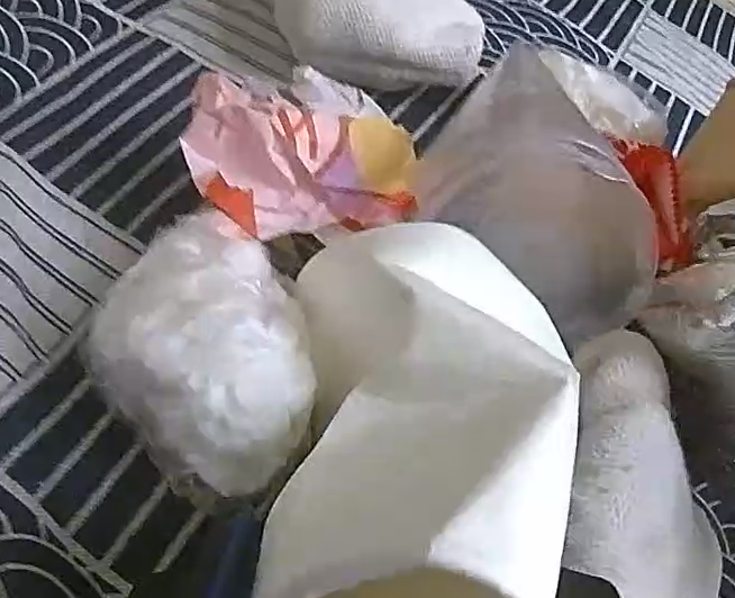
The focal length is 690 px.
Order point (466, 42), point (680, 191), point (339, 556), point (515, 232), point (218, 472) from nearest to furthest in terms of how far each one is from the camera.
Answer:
point (339, 556) → point (218, 472) → point (515, 232) → point (680, 191) → point (466, 42)

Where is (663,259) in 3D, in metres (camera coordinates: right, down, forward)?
(0.076, -0.011, 0.167)

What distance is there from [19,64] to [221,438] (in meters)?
0.163

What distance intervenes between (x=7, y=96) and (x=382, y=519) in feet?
0.612

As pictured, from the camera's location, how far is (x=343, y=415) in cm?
11.8

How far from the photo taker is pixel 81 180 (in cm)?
19.0

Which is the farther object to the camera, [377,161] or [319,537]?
[377,161]

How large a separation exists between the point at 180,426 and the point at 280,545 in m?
0.035

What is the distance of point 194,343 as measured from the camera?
0.417 feet

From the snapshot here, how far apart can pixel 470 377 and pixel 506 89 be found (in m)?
0.090

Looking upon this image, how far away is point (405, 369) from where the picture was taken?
11.9 cm

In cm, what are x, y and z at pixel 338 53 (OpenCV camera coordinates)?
(-0.9, -7.8, 21.2)

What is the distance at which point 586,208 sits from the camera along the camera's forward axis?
15.5cm

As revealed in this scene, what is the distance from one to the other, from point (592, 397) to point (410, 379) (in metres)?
0.048

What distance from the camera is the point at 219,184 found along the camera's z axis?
152 mm

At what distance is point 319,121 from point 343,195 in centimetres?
1.8

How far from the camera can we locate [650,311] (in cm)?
15.7

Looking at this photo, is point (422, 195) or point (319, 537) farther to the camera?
point (422, 195)

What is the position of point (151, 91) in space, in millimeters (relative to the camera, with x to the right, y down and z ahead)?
(-71, -69, 215)

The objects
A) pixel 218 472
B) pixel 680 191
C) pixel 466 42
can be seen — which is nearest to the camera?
pixel 218 472

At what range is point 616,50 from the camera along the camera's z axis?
12.03 inches

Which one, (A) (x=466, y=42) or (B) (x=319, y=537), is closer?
(B) (x=319, y=537)

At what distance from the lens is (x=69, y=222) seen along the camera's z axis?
182 mm
